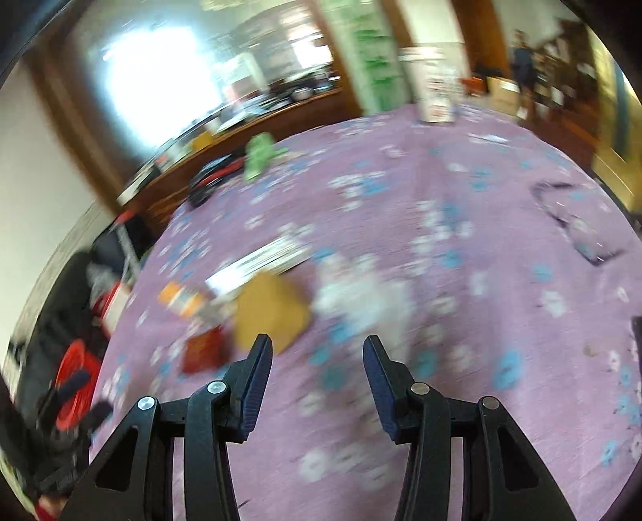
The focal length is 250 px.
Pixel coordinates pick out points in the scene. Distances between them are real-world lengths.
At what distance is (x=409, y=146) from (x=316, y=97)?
18.29 inches

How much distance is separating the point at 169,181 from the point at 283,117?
1.949 feet

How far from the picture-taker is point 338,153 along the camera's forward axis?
45.5 centimetres

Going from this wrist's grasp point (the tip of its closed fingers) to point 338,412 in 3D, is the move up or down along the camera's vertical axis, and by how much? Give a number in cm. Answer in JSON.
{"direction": "down", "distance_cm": 6.6}

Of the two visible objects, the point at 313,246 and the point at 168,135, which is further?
the point at 168,135

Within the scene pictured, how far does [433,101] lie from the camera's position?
1.218ft

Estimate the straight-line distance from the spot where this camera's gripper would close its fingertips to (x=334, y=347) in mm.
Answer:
78

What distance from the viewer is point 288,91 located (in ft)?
2.162

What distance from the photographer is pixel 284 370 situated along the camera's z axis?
0.204 metres

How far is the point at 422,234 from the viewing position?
0.243 metres

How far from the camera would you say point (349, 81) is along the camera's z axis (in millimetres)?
610

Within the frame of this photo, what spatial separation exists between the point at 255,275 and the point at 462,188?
10.60 inches

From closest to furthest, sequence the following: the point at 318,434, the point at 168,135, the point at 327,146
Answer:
1. the point at 318,434
2. the point at 327,146
3. the point at 168,135

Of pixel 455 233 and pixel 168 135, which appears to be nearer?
pixel 455 233

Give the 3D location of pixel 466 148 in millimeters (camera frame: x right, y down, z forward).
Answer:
(249, -213, 312)

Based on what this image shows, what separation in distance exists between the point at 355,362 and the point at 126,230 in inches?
52.39

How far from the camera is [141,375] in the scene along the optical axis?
0.861 ft

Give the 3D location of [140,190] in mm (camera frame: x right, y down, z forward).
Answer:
(-861, -419, 922)

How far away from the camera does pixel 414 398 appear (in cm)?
6.9

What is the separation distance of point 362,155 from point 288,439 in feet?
1.458

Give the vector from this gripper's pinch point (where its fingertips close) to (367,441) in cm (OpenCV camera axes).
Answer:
(3.5, 8.0, 1.3)

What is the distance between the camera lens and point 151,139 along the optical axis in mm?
926

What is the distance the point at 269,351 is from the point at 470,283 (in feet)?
0.584

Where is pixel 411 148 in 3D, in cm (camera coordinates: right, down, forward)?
(16.8, -22.9, 37.2)

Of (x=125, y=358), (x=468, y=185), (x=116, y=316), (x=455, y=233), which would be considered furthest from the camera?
(x=116, y=316)

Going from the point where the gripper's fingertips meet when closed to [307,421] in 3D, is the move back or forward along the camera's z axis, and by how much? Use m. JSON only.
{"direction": "forward", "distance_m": 0.039}

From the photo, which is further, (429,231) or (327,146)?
(327,146)
